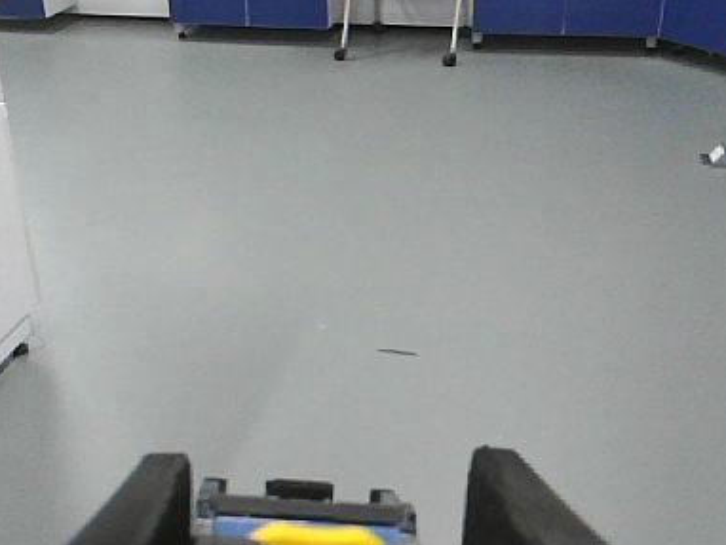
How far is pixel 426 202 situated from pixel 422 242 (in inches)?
11.13

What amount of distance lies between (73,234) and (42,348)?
2.022ft

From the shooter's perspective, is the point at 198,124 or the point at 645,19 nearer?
the point at 198,124

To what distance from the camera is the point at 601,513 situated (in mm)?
1609

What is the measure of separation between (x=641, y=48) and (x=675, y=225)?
1987 mm

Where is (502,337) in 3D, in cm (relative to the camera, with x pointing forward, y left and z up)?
(212.3, -31.3, -14.6)

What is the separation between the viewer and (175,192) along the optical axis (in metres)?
2.89

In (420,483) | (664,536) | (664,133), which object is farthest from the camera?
(664,133)

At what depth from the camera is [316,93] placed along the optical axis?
3826 mm

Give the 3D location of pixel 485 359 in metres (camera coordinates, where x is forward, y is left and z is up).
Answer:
(2.037, -0.264, -0.189)

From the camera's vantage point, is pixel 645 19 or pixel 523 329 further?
pixel 645 19

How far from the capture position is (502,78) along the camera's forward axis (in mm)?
3981

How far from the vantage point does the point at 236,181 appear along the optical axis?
9.734 ft

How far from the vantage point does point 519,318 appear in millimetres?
2191

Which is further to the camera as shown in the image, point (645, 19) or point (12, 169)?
point (645, 19)

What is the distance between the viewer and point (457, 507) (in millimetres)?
1618

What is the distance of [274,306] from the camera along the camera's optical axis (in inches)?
88.56

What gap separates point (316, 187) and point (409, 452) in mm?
1341

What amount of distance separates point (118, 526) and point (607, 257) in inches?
97.16

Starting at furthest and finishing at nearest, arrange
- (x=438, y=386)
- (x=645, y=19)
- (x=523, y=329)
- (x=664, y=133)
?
(x=645, y=19)
(x=664, y=133)
(x=523, y=329)
(x=438, y=386)

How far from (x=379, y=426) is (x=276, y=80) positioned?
248.7 centimetres

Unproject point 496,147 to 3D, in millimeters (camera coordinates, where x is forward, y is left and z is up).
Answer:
(3222, -454, 427)

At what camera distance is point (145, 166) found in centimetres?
310.2
